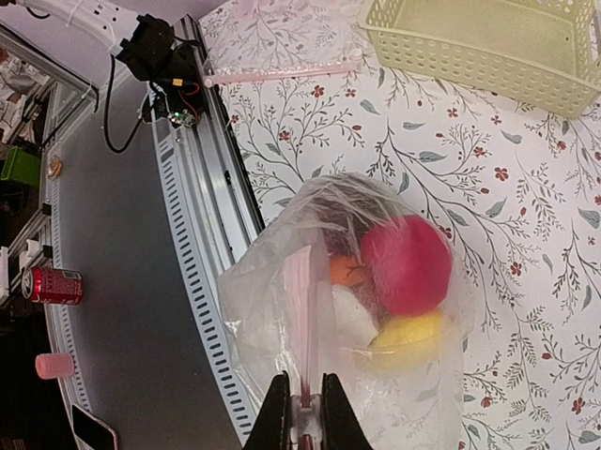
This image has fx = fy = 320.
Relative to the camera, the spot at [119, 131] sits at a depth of 55.5 cm.
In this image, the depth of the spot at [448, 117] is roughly 33.8 cm.
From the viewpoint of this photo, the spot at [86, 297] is 49.3 cm away.
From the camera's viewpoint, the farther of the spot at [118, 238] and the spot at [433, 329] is the spot at [118, 238].
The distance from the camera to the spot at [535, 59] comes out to 30.6 cm.
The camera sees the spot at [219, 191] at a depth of 42.6 cm.
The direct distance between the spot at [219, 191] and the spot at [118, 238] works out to 21.9 cm.
